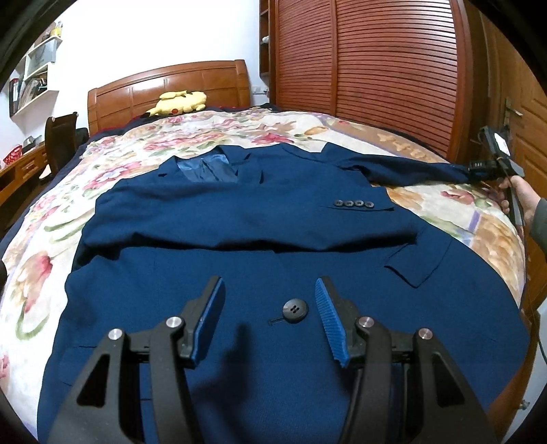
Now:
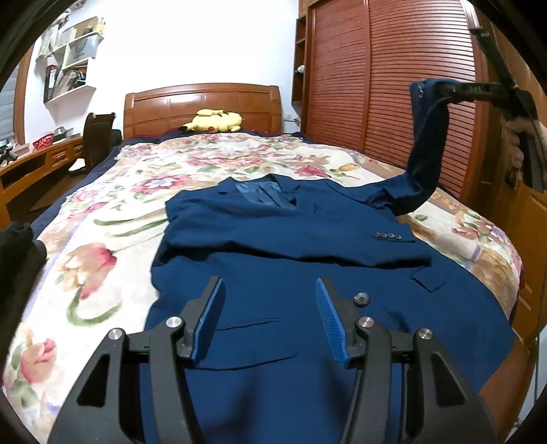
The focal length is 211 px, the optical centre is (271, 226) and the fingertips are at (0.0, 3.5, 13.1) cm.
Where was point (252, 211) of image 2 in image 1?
[181, 191]
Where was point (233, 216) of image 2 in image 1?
[160, 201]
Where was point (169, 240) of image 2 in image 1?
[85, 240]
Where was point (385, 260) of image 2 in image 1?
[346, 239]
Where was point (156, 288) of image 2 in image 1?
[67, 296]
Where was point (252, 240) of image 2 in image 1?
[170, 229]
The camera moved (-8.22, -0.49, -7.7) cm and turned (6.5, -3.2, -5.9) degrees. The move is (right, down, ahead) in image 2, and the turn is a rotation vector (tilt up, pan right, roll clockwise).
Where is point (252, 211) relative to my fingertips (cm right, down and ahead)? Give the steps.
Same point in image 1: (181, 191)
Lens distortion: too large to triangulate
Depth by eye ~ 38.8 cm
Right of the camera = (x - centre x) * depth / focal length = (252 - 271) * 38.8 / 211 = -3.5 cm
Down from the camera = (y - centre y) * depth / focal length = (211 - 226) * 38.8 / 211 = -2.8 cm
Offset = (right, down, depth) - fingertips = (-3.5, -2.8, 38.8) - (0.0, 3.5, 13.1) = (-3.5, -6.3, 25.7) cm
Is that point where the fingertips would close? no
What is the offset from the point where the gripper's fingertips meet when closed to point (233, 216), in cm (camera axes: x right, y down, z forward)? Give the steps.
Same point in image 1: (160, 201)
Lens distortion: too large to triangulate
Depth by eye ~ 37.6 cm
Right of the camera ~ -7.0 cm
Down from the camera ~ -1.9 cm
Offset = (right, down, depth) - fingertips = (-7.0, -1.9, 37.6) - (0.0, 3.5, 13.1) = (-7.0, -5.4, 24.5) cm
Is that point where the fingertips would close? no
